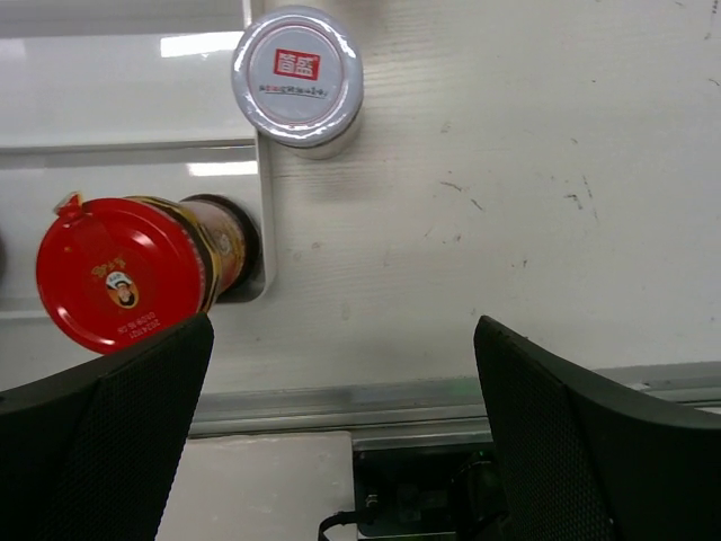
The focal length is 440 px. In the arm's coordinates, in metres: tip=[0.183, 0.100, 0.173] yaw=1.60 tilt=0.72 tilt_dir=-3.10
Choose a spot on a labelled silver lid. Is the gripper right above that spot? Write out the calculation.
Labelled silver lid: pixel (296, 59)
Where the gripper would land: (355, 261)
Error right in the picture ≈ -0.025 m
Error up in the picture ≈ 0.107 m
Picture right, in the arm's axes = (cos(yaw), sin(yaw)) = (cos(1.60), sin(1.60)) = (-0.029, 1.000)
Picture up, in the arm's axes = (-sin(yaw), cos(yaw)) = (-1.000, -0.029)
Move = error right · picture right + error up · picture up = -0.025 · (-0.029, 1.000) + 0.107 · (-1.000, -0.029) = (-0.106, -0.028) m
New position = tip + move = (0.183, 0.100) + (-0.106, -0.028) = (0.077, 0.072) m
Distance to move = √((-0.106)² + (-0.028)²) = 0.110 m
Lined up (within 0.02 m)? 0.110 ≥ 0.02, so no
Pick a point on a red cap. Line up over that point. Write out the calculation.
Red cap: pixel (121, 271)
Where the gripper would land: (355, 261)
Error right in the picture ≈ -0.087 m
Error up in the picture ≈ 0.016 m (measured parallel to the ground, though from here the point appears below the landing spot)
Picture right, in the arm's axes = (cos(yaw), sin(yaw)) = (cos(1.60), sin(1.60)) = (-0.029, 1.000)
Picture up, in the arm's axes = (-sin(yaw), cos(yaw)) = (-1.000, -0.029)
Move = error right · picture right + error up · picture up = -0.087 · (-0.029, 1.000) + 0.016 · (-1.000, -0.029) = (-0.013, -0.087) m
New position = tip + move = (0.183, 0.100) + (-0.013, -0.087) = (0.170, 0.013) m
Distance to move = √((-0.013)² + (-0.087)²) = 0.088 m
Already lined up (within 0.02 m)? 0.088 ≥ 0.02, so no
